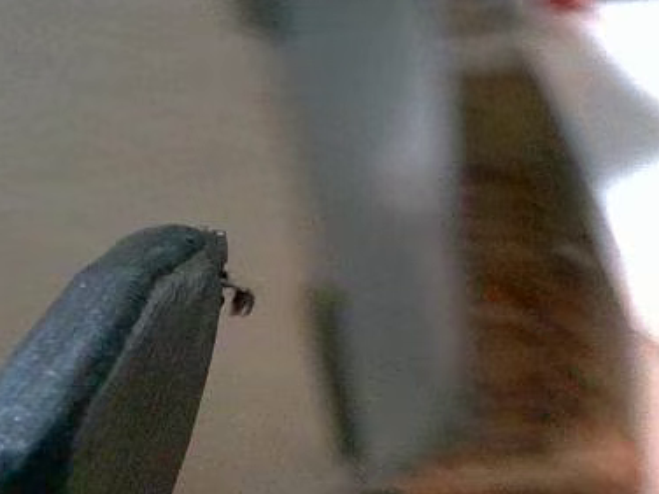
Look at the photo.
**Question:** How far from the camera would you say point (x=106, y=438) is?
**Answer:** Depth: 6.9 cm.

**Question:** From where this photo was taken, how far away is point (x=160, y=473)?
**Answer:** About 8.4 cm from the camera.

**Question:** Please tell me the depth of point (x=130, y=295) as seen from the camera.
**Answer:** Its depth is about 7.7 cm.

**Question:** How far is point (x=193, y=316) from me, looking through this camera?
**Answer:** Maybe 9.0 cm.

**Question:** Between point (x=106, y=438) and point (x=160, y=473), how far is it?
**Answer:** Roughly 1.7 cm in a straight line.

**Question:** Quick one: depth of point (x=95, y=274)?
**Answer:** 8.1 cm from the camera.

**Question:** Can you tell how far point (x=120, y=454) is from the camera?
**Answer:** The depth is 7.2 cm.

